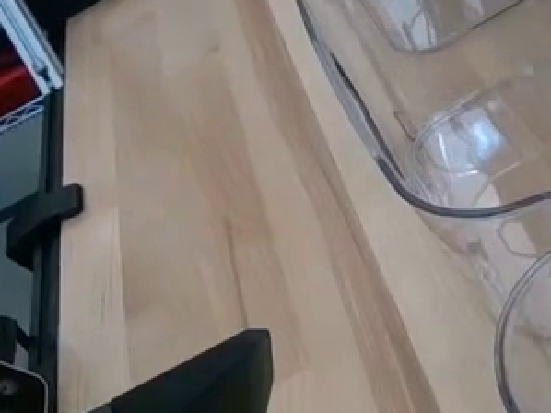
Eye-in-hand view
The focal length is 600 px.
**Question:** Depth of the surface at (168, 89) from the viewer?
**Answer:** 472 mm

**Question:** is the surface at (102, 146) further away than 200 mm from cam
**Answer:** Yes

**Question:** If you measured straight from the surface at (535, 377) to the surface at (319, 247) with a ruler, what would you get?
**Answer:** 129 mm

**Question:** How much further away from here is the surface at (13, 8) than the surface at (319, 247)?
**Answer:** 246 mm

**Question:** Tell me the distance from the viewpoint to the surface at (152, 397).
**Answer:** 79 mm

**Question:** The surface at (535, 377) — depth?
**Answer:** 214 mm

